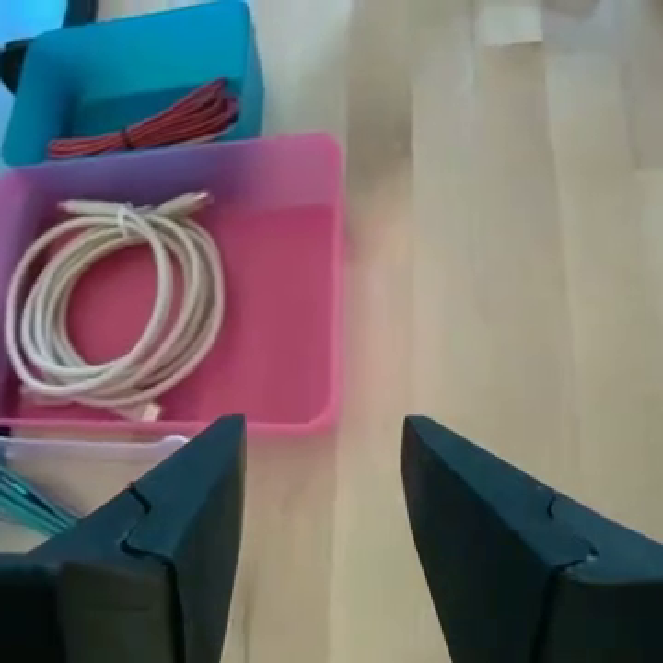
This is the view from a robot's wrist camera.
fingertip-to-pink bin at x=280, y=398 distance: 282 millimetres
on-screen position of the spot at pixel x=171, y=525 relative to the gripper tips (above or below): below
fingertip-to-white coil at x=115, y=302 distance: 361 millimetres
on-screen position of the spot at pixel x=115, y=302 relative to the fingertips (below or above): above
